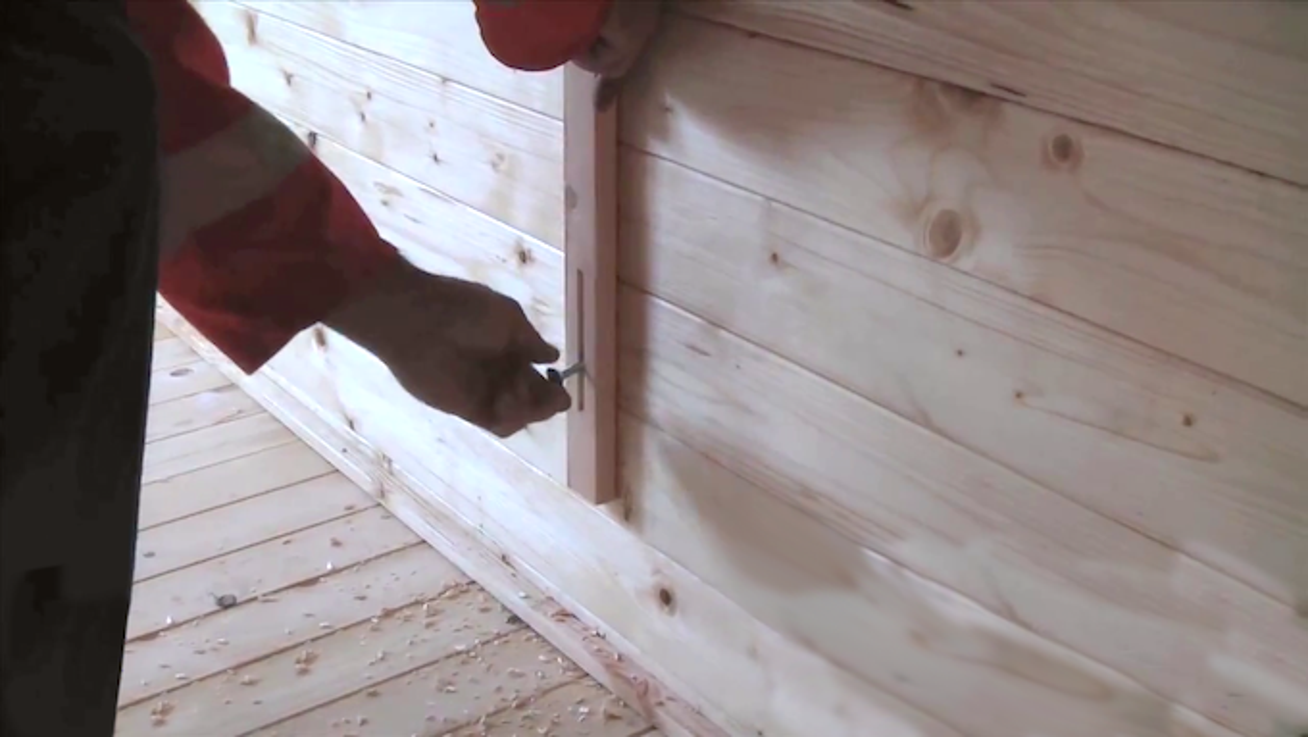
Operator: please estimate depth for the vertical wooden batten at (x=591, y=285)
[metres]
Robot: 1.68 metres.
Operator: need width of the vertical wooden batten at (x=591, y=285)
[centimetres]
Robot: 4 centimetres.
